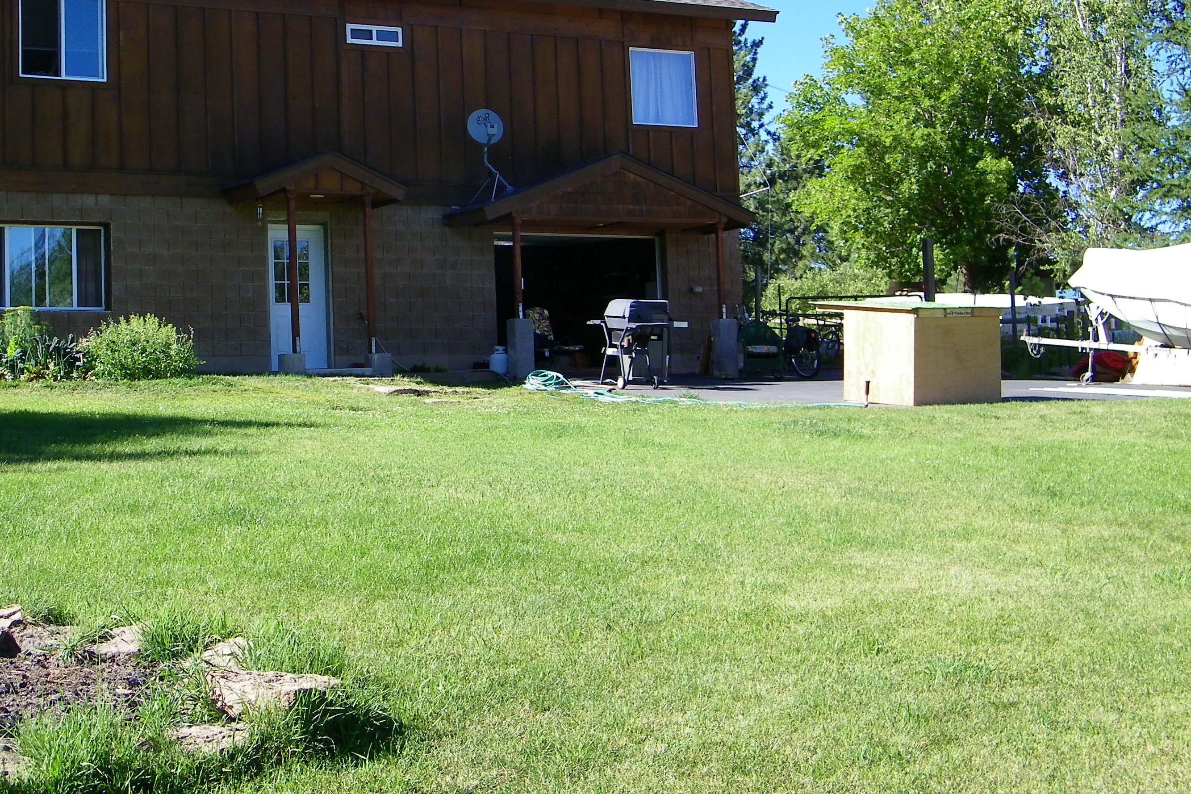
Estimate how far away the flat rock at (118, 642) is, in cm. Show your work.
Edges: (86, 650), (142, 640)
True span ≈ 21.8 cm
Span in pixels = sqrt((142 - 86)^2 + (650 - 640)^2) = 57 px
Focal length ≈ 1880 px
Depth = focal length * true span / span in pixels = 1880 * 21.8 / 57 = 719.0 cm
